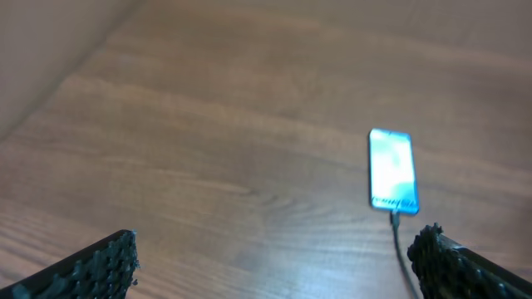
[request] How far to go forward till I'm level with the phone? In cm, please. Use a full sentence.
[reply] The approach-axis offset between the TCP and the phone is 32.8 centimeters.
[request] how much to nudge the hand left or right for the phone
In cm, please. Use a full sentence.
[reply] The horizontal offset in the image from the tool tip to the phone is 21.7 centimeters to the right.
